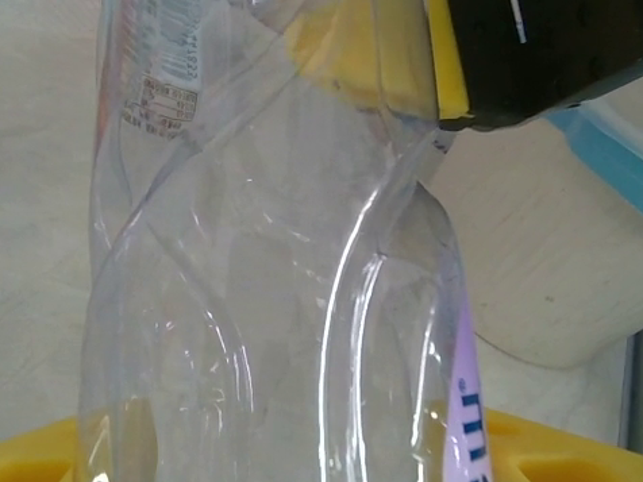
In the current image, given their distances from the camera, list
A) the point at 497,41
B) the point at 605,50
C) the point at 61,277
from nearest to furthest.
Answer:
the point at 605,50, the point at 497,41, the point at 61,277

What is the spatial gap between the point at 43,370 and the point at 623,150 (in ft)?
1.226

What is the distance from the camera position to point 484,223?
41.1cm

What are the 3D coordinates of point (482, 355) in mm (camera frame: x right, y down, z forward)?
(132, 94, 447)

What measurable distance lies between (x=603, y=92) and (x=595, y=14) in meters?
0.022

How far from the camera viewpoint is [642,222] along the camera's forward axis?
362 mm

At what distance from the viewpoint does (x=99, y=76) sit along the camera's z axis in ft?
1.521

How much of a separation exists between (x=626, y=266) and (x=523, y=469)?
13.93 inches

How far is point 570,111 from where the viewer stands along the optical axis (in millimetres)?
359

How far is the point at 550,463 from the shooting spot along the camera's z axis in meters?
0.073

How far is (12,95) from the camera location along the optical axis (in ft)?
1.367

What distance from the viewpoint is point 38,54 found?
46.5 centimetres

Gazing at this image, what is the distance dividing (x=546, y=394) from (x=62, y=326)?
375 millimetres

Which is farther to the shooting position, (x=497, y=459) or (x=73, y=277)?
(x=73, y=277)

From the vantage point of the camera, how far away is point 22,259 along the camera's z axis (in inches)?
12.77

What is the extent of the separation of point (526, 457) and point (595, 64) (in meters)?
0.115

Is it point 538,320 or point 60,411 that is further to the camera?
point 538,320

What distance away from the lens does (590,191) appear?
36.8 centimetres

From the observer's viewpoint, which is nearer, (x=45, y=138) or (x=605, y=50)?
(x=605, y=50)

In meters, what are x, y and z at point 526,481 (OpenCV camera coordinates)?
(0.025, 0.029, 0.067)

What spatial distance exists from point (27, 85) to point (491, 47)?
15.94 inches

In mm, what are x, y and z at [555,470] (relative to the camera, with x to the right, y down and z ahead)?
(31, 31, 73)

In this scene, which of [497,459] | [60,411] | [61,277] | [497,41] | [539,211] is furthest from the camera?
[539,211]
